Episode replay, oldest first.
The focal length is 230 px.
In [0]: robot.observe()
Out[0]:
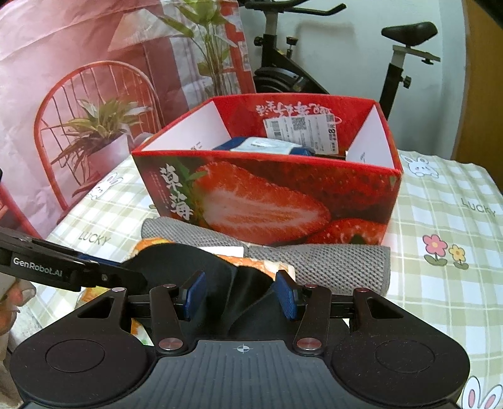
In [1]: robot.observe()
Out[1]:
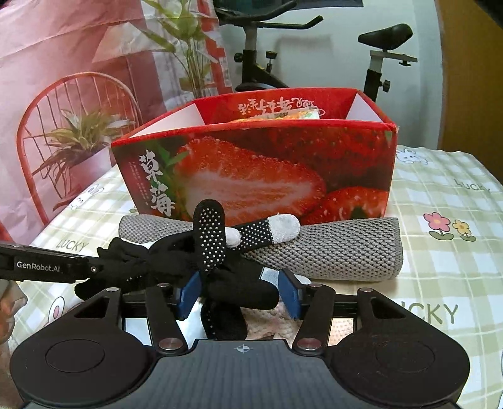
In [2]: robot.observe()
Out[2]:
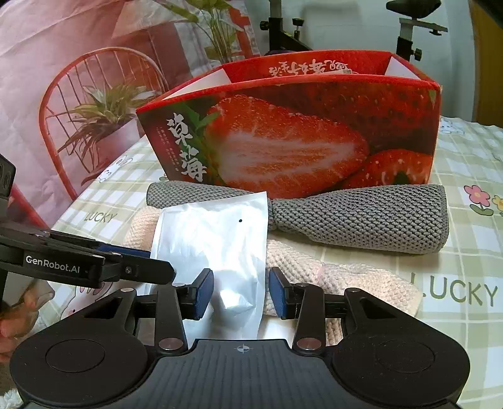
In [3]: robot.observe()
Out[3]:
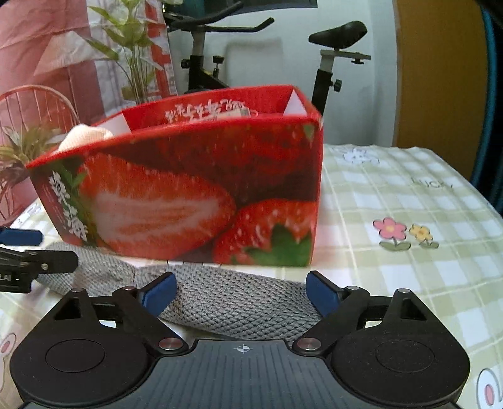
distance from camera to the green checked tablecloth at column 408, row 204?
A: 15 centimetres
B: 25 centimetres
B
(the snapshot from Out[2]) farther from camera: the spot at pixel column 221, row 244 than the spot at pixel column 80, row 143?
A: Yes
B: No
B
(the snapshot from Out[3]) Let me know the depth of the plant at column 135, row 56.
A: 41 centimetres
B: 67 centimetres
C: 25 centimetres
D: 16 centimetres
B
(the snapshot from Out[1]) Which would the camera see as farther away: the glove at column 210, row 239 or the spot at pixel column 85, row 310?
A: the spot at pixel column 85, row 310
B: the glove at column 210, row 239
B
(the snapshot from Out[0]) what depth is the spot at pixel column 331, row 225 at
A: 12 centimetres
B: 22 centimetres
B
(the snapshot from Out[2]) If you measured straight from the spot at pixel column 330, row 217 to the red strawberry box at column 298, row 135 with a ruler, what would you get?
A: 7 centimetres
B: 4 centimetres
A
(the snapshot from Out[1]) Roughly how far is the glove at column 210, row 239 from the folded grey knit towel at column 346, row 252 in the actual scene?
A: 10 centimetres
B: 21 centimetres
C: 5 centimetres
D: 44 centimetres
A
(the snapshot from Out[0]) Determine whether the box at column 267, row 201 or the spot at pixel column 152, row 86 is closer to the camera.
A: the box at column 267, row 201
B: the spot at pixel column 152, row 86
A
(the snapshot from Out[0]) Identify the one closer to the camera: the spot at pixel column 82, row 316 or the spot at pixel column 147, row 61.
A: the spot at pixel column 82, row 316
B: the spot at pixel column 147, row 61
A
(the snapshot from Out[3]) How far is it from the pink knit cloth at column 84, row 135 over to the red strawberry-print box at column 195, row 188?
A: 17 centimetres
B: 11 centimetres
A
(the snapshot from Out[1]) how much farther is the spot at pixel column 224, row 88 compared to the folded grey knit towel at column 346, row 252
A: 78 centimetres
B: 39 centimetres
A
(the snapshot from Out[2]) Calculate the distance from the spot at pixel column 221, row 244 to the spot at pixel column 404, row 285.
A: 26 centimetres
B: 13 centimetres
B
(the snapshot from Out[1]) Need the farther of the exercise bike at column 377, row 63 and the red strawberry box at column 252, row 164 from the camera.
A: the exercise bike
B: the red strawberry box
A
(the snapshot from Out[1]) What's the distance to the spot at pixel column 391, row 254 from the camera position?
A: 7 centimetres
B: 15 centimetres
B
